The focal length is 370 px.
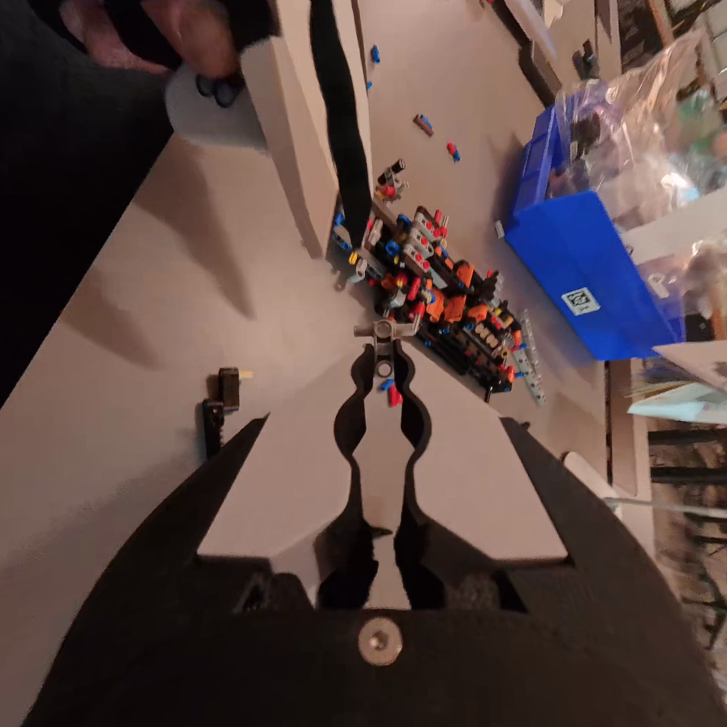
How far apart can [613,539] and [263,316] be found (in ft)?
0.666

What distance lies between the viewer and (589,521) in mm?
66

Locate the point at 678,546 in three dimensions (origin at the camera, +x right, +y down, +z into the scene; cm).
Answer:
(262.1, 152.1, 288.9)

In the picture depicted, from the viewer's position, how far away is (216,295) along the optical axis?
0.214m

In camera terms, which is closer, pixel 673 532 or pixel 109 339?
pixel 109 339

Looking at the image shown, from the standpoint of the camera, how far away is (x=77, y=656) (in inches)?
2.02

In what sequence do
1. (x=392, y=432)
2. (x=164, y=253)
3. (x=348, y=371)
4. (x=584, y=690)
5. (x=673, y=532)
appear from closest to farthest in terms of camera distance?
(x=584, y=690), (x=348, y=371), (x=164, y=253), (x=392, y=432), (x=673, y=532)

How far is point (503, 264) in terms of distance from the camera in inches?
16.53

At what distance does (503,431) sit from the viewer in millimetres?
88

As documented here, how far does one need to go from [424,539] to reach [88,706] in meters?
0.052

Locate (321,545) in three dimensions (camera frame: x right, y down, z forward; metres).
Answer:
(-0.007, 0.033, 0.067)

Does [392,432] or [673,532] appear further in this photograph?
[673,532]

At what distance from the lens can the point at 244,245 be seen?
23.0cm

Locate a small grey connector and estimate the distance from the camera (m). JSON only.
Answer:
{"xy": [382, 336], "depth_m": 0.148}

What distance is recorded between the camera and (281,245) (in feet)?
0.805

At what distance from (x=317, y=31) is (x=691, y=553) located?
175.35 inches

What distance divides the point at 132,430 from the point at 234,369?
0.173 ft

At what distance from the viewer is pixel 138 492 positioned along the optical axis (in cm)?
17.2
